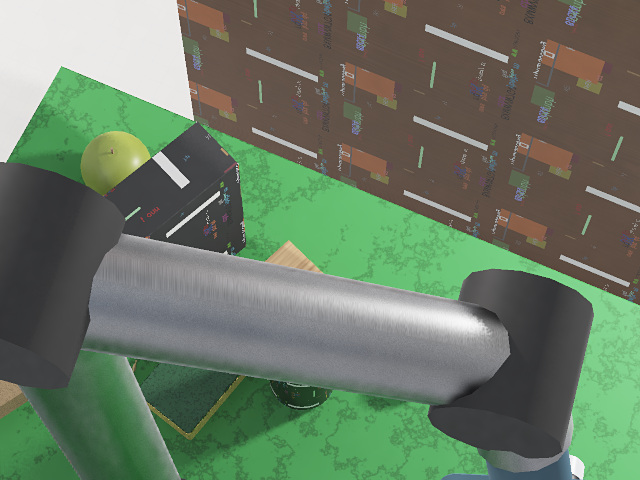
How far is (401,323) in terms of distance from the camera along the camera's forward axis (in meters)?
1.00

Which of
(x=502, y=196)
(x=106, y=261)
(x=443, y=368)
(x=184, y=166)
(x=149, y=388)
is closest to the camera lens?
(x=106, y=261)

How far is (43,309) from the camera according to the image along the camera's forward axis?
34.12 inches

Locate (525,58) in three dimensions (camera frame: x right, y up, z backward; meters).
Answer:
(0.233, 0.206, -1.893)

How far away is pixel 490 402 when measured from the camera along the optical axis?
3.370ft

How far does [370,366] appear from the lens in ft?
3.26

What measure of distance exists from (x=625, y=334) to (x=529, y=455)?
62.8 cm

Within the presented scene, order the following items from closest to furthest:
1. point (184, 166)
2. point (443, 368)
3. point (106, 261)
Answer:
1. point (106, 261)
2. point (443, 368)
3. point (184, 166)

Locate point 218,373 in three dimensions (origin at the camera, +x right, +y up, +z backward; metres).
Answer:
(-0.100, -0.131, -1.640)

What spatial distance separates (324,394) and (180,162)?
10.93 inches

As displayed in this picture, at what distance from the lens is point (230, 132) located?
245.0cm

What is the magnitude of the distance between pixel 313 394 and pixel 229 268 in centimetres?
67.4

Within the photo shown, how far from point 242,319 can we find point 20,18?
1.78 m

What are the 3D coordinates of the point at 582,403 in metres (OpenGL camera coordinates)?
(0.262, -0.163, -1.663)

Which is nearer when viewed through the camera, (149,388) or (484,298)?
(484,298)

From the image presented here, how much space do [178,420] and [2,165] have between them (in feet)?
2.49

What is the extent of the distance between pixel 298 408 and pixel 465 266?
23.1cm

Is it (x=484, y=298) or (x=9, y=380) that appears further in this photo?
(x=484, y=298)

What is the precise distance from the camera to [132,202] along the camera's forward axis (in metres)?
1.52

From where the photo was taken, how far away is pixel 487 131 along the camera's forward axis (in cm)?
209.3

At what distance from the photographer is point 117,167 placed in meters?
1.69

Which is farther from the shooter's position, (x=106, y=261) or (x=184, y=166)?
(x=184, y=166)

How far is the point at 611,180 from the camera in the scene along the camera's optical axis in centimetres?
206.6
